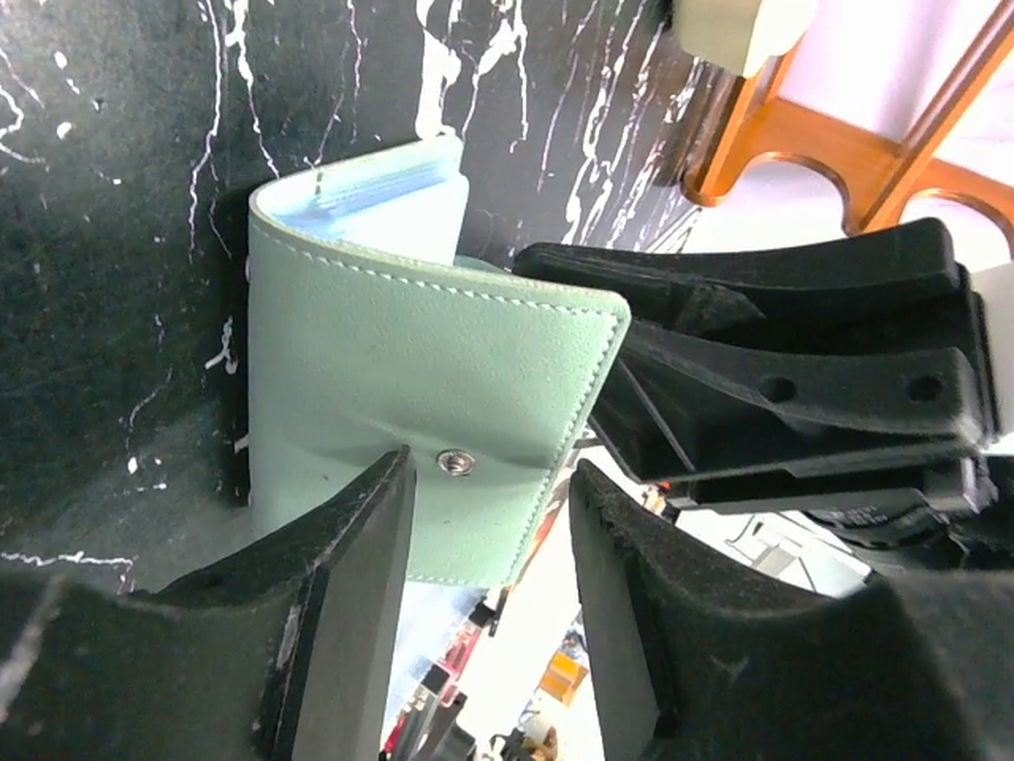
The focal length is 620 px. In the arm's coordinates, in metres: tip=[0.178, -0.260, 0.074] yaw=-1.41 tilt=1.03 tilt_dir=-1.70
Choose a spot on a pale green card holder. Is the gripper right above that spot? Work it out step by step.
Pale green card holder: at (385, 349)
Spot straight below the gripper: (487, 463)
Gap right in the picture ≈ 0.000 m
Gap up in the picture ≈ 0.032 m
Picture right, in the arm's axes = (cos(yaw), sin(yaw)) = (cos(-1.41), sin(-1.41)) = (0.160, -0.987)
Picture up, in the arm's axes = (-sin(yaw), cos(yaw)) = (0.987, 0.160)
Move = gap right * picture right + gap up * picture up = 0.000 * (0.160, -0.987) + 0.032 * (0.987, 0.160) = (0.032, 0.005) m
Goal = tip + move = (0.178, -0.260) + (0.032, 0.005) = (0.210, -0.255) m
Length of the move = sqrt(0.032^2 + 0.005^2) = 0.032 m
Lined up (within 0.02 m)? 0.032 >= 0.02, so no
